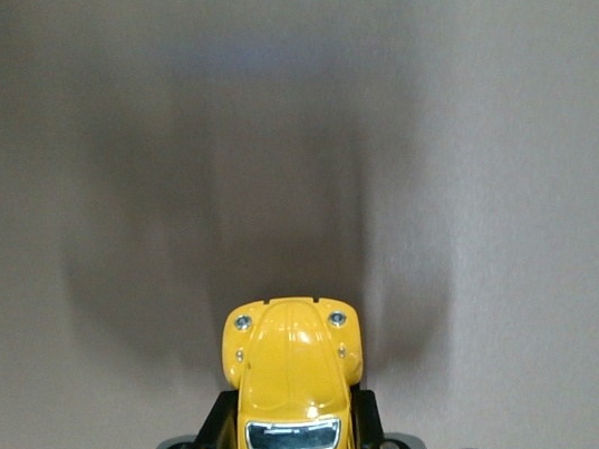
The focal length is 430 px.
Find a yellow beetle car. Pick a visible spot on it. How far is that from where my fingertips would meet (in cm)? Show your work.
Where the fingertips would meet: at (297, 410), depth ~ 16.4 cm
Yellow beetle car: at (292, 358), depth ~ 12.7 cm
Forward = object depth - fingertip depth = 12.7 - 16.4 = -3.7 cm
Right of the fingertips ~ 0.1 cm
Down from the fingertips ~ -2.9 cm
Straight-line distance = sqrt(forward**2 + right**2 + down**2) = sqrt((-3.7)**2 + 0.1**2 + (-2.9)**2) = 4.7 cm
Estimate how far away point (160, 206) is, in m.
0.15
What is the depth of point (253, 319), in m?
0.14
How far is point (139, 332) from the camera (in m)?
0.16
